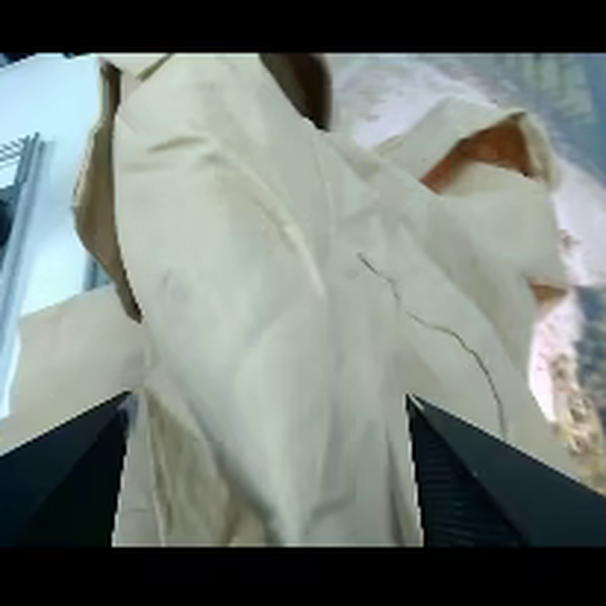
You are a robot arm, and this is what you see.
How far back from the lens is the spot at column 13, row 292 in centimetres? Format: JSON
=> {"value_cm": 65.9}
What is the depth value of the spot at column 63, row 183 in centimetres? Format: JSON
=> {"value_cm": 79.1}
the depth at the spot at column 4, row 351 in centimetres? Format: JSON
=> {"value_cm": 60.4}
What's the range from the camera to the spot at column 39, row 313 in centimetres? Format: JSON
=> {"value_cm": 62.1}
distance the spot at column 433, row 166 and the spot at column 475, row 177
(Unit: centimetres) Format: JSON
=> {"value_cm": 3.5}
Estimate the camera's range to the spot at column 75, row 325. (Unit: centimetres) Format: JSON
=> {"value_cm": 59.8}
